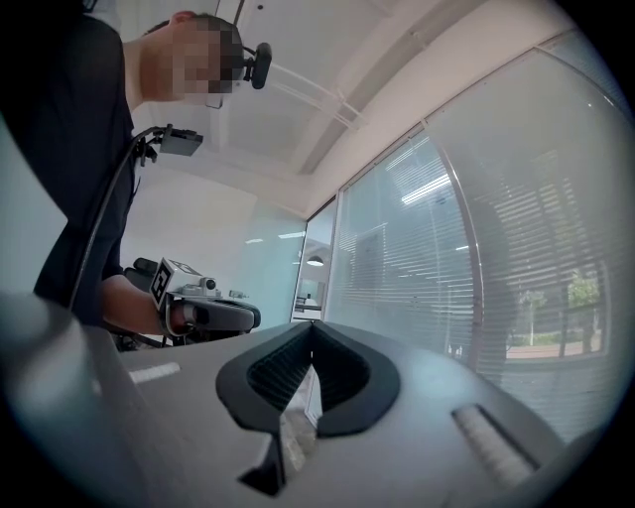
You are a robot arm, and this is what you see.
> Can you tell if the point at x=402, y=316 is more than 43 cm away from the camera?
Yep
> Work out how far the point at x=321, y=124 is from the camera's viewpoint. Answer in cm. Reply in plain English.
The point at x=321, y=124 sits about 174 cm away.
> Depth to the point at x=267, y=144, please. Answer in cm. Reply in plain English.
Estimated at 214 cm.
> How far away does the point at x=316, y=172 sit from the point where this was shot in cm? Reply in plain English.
Its depth is about 258 cm.
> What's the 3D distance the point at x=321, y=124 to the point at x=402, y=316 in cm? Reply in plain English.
Best guess: 237 cm.
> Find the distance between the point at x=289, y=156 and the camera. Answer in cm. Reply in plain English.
It's roughly 235 cm from the lens.
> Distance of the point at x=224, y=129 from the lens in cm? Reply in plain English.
About 175 cm from the camera.
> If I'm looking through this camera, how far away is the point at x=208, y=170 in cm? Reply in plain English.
It's 194 cm away.
